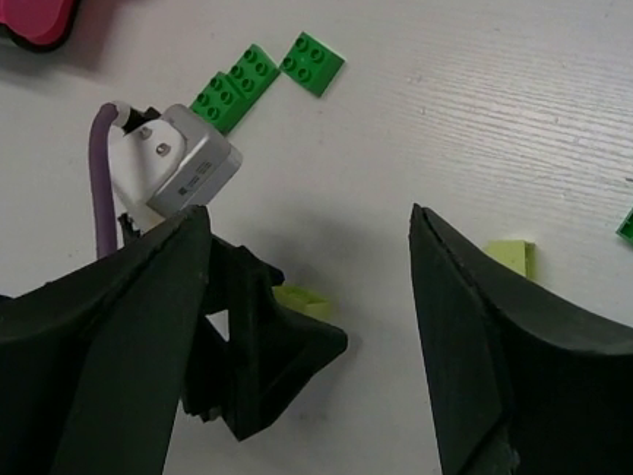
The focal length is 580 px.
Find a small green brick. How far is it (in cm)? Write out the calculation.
Position in the image: (312, 65)
Endpoints: (291, 51), (332, 79)
Size in pixels = √((332 - 291)² + (79 - 51)²) = 50 px
Actual size ≈ 3.5 cm
Distance from the camera = focal length · actual size / size in pixels = 580 · 3.5 / 50 = 40.6 cm
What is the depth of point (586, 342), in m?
0.066
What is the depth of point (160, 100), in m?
0.489
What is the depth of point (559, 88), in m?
0.334
